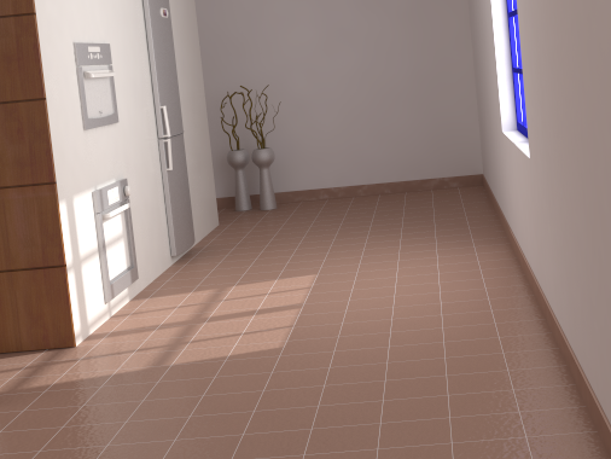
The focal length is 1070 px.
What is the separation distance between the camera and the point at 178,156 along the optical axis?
7.39 metres

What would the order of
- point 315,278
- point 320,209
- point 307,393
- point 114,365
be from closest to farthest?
point 307,393 < point 114,365 < point 315,278 < point 320,209

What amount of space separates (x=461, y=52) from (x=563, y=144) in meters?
6.02

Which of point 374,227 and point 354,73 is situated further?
point 354,73

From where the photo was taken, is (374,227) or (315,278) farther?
(374,227)

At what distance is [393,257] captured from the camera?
6663mm

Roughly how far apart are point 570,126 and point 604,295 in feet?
2.08

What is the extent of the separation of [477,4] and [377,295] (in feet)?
10.5

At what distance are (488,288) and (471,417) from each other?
6.39ft

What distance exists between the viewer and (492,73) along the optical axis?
23.1 ft

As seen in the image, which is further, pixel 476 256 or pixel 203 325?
pixel 476 256

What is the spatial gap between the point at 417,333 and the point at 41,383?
1.63 meters

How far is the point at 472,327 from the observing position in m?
4.82

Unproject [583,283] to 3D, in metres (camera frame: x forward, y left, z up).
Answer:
(3.46, -0.91, -0.18)

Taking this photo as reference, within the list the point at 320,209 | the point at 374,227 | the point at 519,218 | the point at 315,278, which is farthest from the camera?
the point at 320,209

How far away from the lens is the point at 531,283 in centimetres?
536

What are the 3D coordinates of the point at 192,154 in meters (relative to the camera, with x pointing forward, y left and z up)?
(8.13, 0.85, 0.57)

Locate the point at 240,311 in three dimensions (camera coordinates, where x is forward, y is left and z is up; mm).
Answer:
(5682, 333, -421)

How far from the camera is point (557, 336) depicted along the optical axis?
437 cm

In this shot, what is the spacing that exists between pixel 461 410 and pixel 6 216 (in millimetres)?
2549

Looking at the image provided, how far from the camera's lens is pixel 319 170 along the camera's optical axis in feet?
32.1

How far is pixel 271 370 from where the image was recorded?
4.53 metres

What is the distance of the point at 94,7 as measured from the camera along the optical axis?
5.98m
